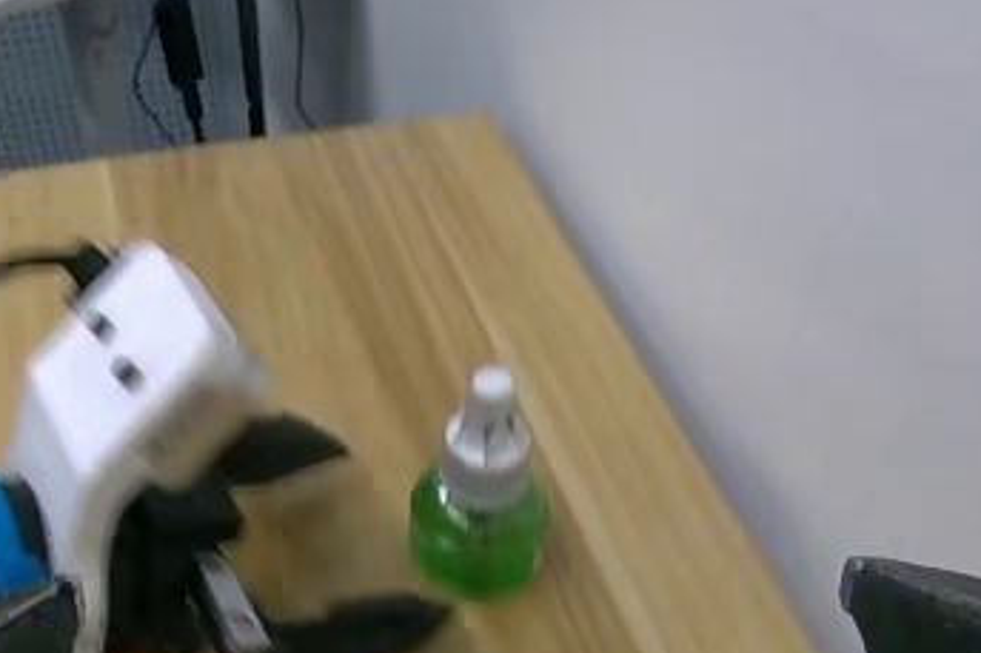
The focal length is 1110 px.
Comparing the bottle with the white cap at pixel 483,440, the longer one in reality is the bottle.
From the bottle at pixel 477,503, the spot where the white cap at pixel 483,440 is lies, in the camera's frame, 0.001 m right, 0.019 m up and 0.012 m back.
